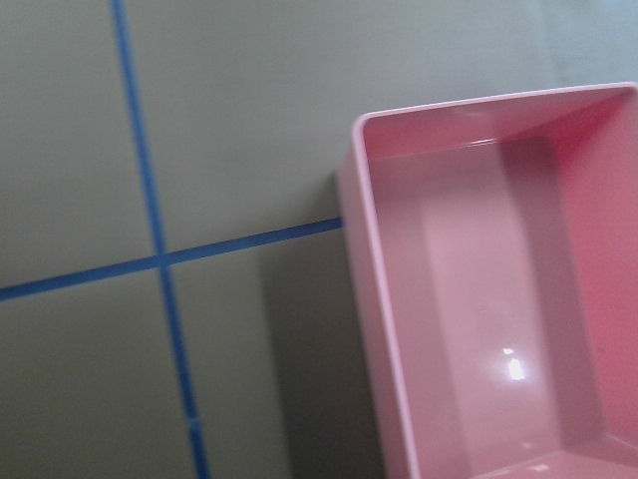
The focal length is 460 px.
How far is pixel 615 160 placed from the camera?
0.39 meters

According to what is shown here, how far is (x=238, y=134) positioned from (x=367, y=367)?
9.17 inches

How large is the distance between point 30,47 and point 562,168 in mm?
484

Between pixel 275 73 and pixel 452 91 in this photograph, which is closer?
pixel 275 73

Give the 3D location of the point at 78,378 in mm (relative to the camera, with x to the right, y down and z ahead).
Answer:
(-192, 109, 368)

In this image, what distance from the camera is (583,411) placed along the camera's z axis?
0.43 meters

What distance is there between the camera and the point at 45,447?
1.183 feet

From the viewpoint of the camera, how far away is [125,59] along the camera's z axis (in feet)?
1.28

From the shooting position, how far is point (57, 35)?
1.258 feet

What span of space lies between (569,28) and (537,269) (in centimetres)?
24.6

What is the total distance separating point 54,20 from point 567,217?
489 mm

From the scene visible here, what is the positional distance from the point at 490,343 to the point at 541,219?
0.13 metres

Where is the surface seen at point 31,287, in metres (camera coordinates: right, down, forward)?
(-0.228, 0.036, 0.367)

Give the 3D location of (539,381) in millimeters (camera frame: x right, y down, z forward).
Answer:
(204, 129, 429)

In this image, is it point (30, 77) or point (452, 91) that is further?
point (452, 91)

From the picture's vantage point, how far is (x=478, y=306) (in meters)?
0.42

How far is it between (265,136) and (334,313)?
0.547ft

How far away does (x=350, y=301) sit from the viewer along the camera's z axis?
0.41 m

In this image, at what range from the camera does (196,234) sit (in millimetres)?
391

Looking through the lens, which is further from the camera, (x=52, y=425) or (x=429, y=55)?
(x=429, y=55)

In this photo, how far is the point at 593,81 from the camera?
1.525 ft
